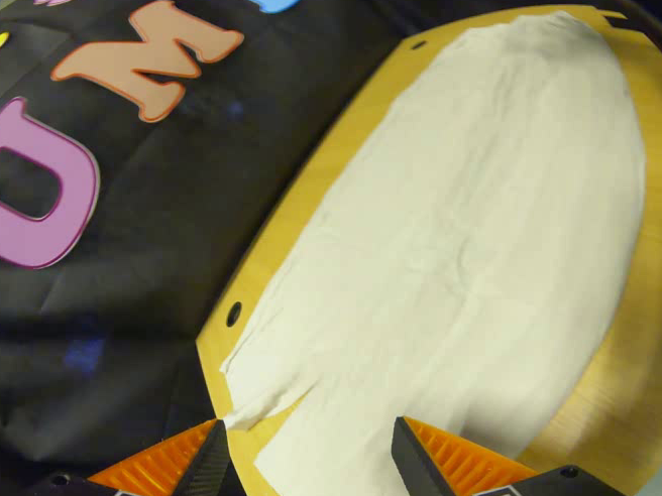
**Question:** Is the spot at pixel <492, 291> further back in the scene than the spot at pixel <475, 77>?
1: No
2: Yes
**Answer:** 1: No

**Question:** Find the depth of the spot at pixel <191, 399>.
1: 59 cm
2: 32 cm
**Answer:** 1: 59 cm

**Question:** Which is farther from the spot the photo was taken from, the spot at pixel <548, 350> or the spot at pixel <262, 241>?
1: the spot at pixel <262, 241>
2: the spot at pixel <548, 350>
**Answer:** 1: the spot at pixel <262, 241>

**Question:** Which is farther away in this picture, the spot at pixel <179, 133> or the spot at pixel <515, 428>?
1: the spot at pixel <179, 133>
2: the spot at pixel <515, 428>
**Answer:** 1: the spot at pixel <179, 133>

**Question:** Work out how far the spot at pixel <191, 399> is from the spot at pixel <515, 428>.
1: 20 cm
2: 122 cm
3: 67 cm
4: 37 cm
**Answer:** 3: 67 cm

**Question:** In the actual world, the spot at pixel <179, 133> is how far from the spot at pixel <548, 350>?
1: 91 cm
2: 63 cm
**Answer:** 2: 63 cm

